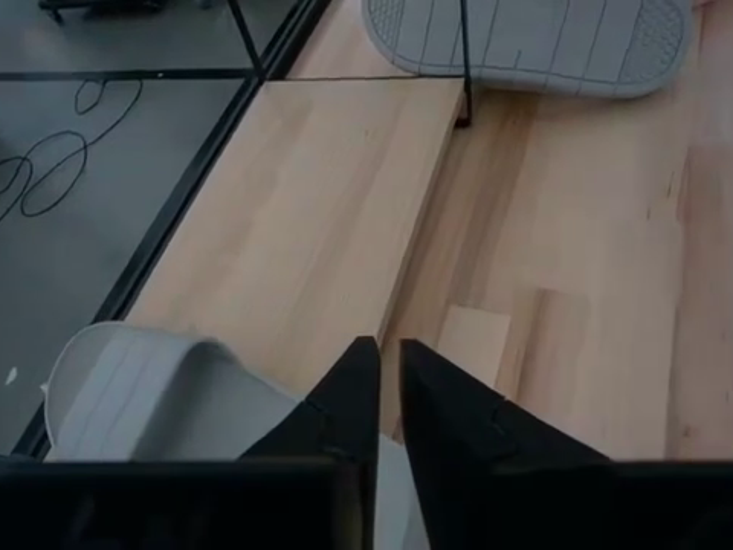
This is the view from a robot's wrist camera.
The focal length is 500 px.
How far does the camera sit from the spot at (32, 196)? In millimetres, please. 1989 millimetres
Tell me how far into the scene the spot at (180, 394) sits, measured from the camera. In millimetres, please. 269 millimetres
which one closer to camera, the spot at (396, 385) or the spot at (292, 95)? The spot at (396, 385)
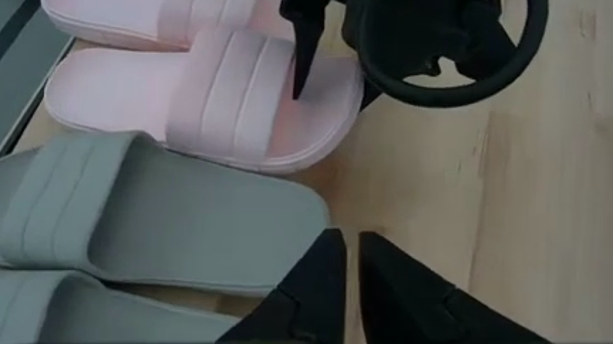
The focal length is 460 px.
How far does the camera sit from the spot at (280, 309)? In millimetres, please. 68 millimetres
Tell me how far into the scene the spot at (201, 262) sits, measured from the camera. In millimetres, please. 296 millimetres
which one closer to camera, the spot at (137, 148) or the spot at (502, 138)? The spot at (137, 148)
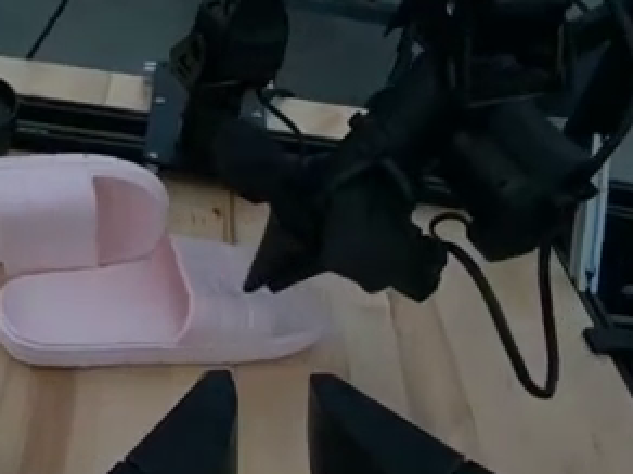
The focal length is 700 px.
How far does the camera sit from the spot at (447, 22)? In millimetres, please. 402 millimetres
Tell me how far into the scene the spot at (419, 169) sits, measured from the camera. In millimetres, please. 447 millimetres
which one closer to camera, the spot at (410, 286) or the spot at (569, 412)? The spot at (410, 286)
